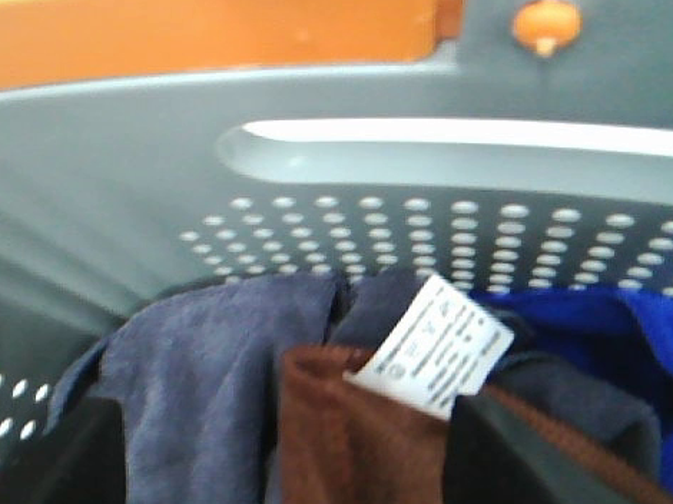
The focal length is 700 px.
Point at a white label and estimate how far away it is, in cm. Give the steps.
Pixel: (428, 347)
Opposite edges: (398, 401), (477, 304)
Span in pixels = sqrt((477 - 398)^2 + (401 - 304)^2) = 125 px
Real span: about 3.0 cm
Distance from the camera = focal length * real span / span in pixels = 700 * 3.0 / 125 = 16.8 cm
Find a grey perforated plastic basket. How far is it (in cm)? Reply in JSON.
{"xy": [43, 224], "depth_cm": 16.4}
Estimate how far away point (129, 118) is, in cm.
12.6
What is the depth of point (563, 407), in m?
0.18
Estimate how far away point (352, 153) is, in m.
0.14
